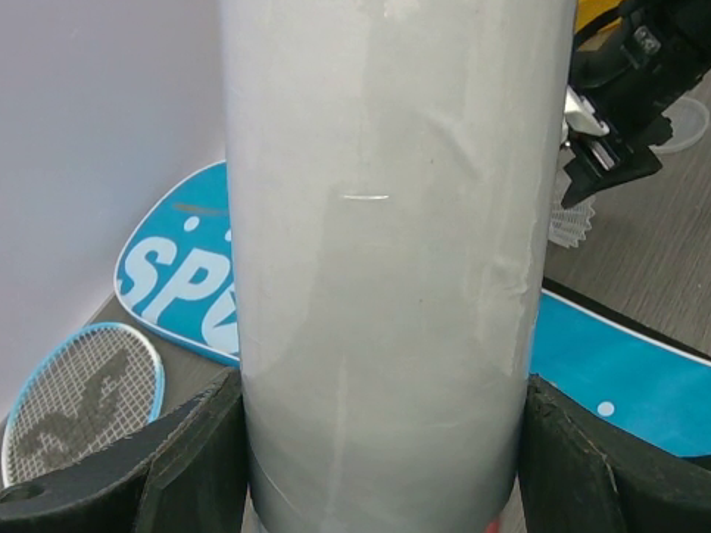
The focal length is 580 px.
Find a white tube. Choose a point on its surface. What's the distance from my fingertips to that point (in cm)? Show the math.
Where the fingertips would meet: pixel (384, 384), depth ≈ 14.9 cm
White tube: pixel (398, 86), depth ≈ 8.3 cm
Ahead = object depth - fingertip depth = 8.3 - 14.9 = -6.6 cm
Right of the fingertips ≈ 0.3 cm
Down from the fingertips ≈ -5.1 cm
Straight-line distance = √(ahead² + right² + down²) = √((-6.6)² + 0.3² + (-5.1)²) = 8.3 cm
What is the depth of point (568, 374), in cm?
39.7
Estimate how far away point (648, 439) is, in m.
0.35
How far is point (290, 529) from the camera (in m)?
0.12
